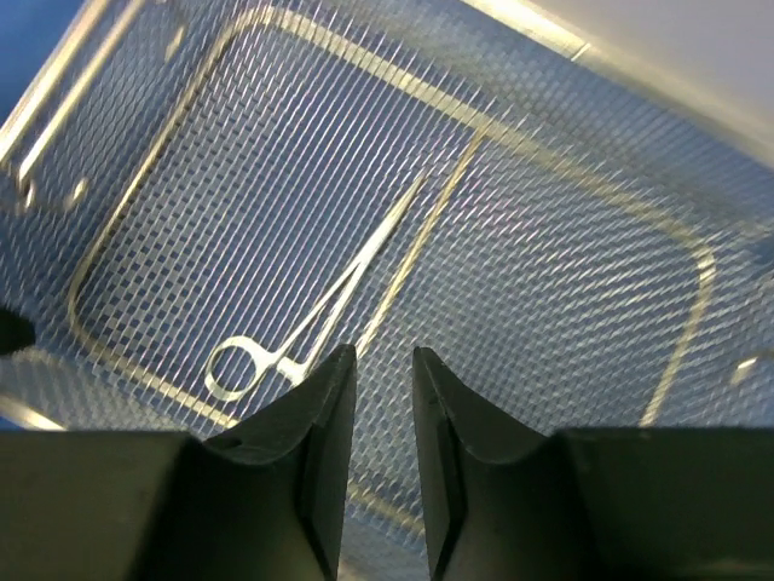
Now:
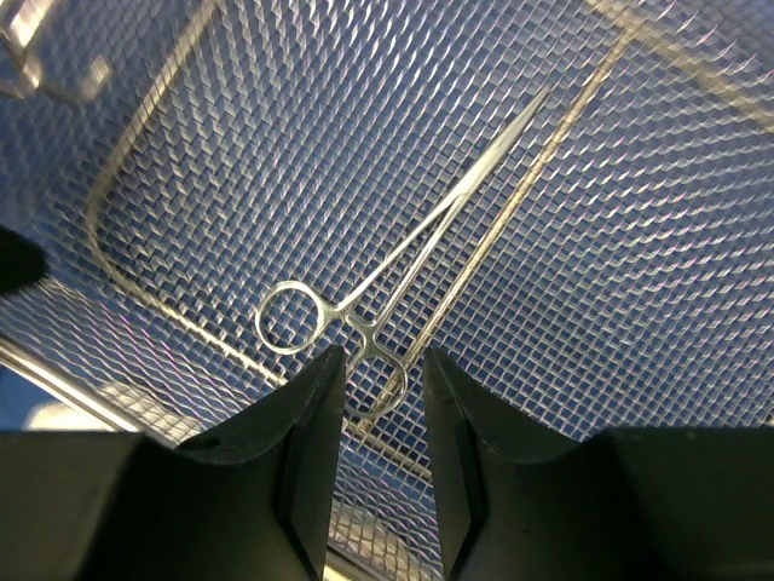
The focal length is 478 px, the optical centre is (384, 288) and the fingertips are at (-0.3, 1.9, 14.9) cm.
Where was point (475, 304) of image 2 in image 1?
[383, 348]
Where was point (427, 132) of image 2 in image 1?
[334, 214]
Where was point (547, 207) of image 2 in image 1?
[432, 265]
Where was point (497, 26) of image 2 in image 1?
[382, 132]
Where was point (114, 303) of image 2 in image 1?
[85, 370]
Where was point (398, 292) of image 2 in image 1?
[320, 342]
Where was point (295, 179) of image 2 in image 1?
[232, 260]
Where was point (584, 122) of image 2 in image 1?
[454, 199]
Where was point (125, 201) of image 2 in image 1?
[94, 287]
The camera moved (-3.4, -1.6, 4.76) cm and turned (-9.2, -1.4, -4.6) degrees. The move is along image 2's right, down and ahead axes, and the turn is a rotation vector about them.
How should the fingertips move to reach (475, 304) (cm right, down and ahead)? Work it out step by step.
Same point in image 1: (383, 348)
Lens distortion: small
Without the rotation = (383, 348) rotated by (9.2, 1.4, 4.6) degrees = (393, 271)
Parallax in x = 393 - 475 = -82 px
Pixels from centre = 393 - 384 = 9 px
Depth = (focal length * move right - pixels from centre * move ahead) / parallax = (478 * (-3.4) - 9 * 4.76) / (-82) = (-1625.2 - 42.84) / (-82) = -1668.04 / (-82) = 20.3 cm
Right of the camera = (x - centre x) * depth / focal length = (475 - 384) * 20.3 / 478 = 3.9 cm
Down from the camera = (y - centre y) * depth / focal length = (304 - 288) * 20.3 / 478 = 0.7 cm
From the fingertips = (right, down, depth) - fingertips = (3.9, 0.7, 20.3) - (-0.3, 1.9, 14.9) = (4.2, -1.2, 5.4) cm
Between the fingers? no
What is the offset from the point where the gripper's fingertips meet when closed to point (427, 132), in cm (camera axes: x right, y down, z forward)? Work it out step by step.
Same point in image 1: (334, 214)
Lens distortion: small
Without the rotation = (334, 214) rotated by (9.2, 1.4, 4.6) degrees = (354, 130)
Parallax in x = 354 - 427 = -73 px
Pixels from centre = 354 - 384 = -30 px
Depth = (focal length * move right - pixels from centre * move ahead) / parallax = (478 * (-3.4) - (-30) * 4.76) / (-73) = (-1625.2 - (-142.8)) / (-73) = -1482.4 / (-73) = 20.3 cm
Right of the camera = (x - centre x) * depth / focal length = (427 - 384) * 20.3 / 478 = 1.8 cm
Down from the camera = (y - centre y) * depth / focal length = (132 - 288) * 20.3 / 478 = -6.6 cm
From the fingertips = (right, down, depth) - fingertips = (1.8, -6.6, 20.3) - (-0.3, 1.9, 14.9) = (2.1, -8.5, 5.4) cm
Between the fingers? no
